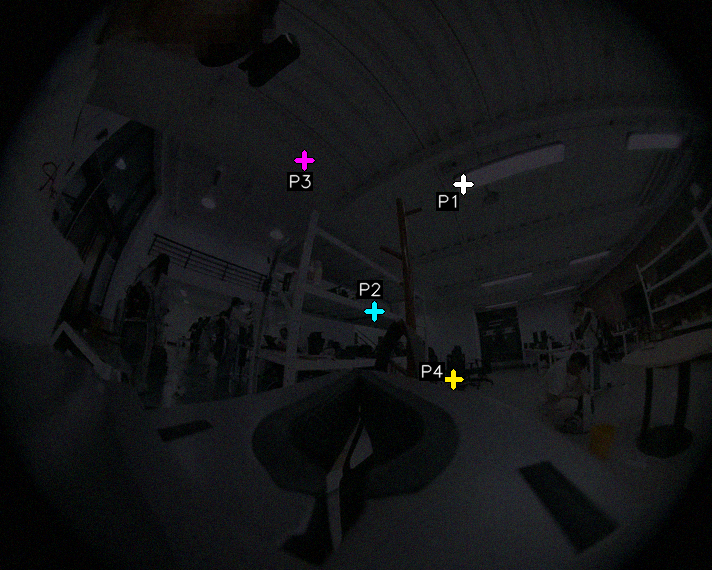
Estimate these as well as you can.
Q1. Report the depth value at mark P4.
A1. approximately 7.4 ft

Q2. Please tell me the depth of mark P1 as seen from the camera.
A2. approximately 4.2 ft

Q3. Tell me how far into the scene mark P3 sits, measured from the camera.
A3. approximately 4.9 ft

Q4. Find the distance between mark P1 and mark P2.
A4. approximately 4.8 ft

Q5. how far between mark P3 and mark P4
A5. approximately 11.7 ft

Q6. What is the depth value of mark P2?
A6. approximately 4.5 ft

